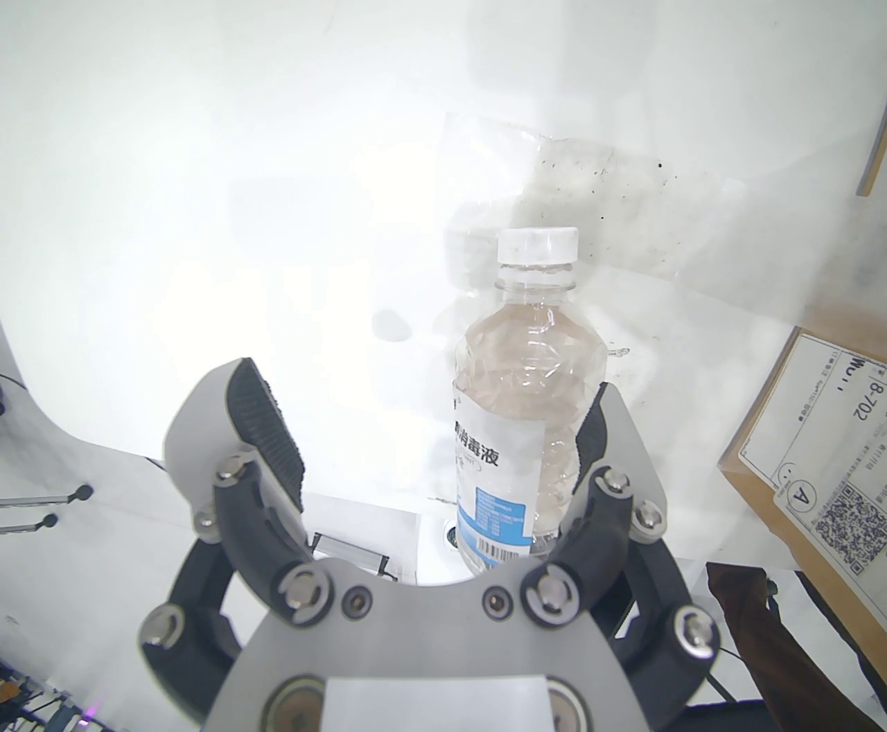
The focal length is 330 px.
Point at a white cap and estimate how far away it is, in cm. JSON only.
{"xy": [556, 245], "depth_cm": 11.2}
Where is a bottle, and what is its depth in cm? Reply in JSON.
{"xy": [531, 364], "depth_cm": 12.0}
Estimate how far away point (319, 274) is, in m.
0.174
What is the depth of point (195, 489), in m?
0.085
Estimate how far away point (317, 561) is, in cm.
6.4
